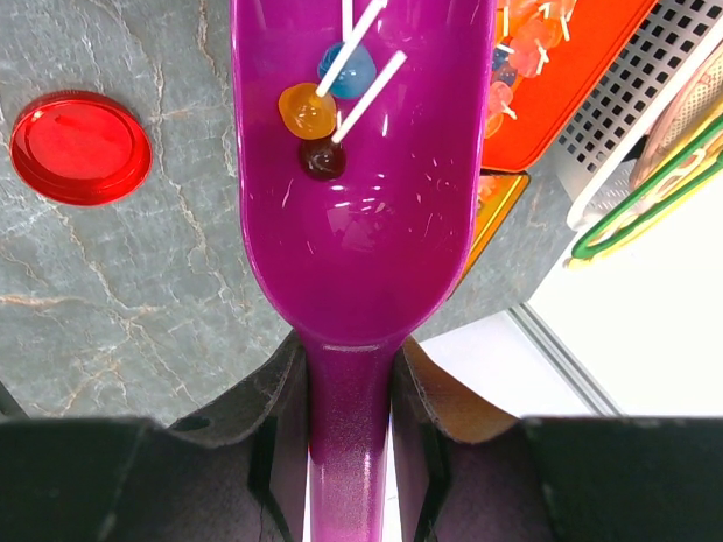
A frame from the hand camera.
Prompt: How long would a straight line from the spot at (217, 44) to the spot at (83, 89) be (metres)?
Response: 0.071 m

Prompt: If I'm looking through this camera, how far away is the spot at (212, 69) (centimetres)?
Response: 24.9 cm

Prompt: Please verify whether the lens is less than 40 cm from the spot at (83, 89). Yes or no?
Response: yes

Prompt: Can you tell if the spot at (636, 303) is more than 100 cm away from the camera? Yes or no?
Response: no

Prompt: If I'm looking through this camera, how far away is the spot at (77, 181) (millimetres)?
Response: 253 mm

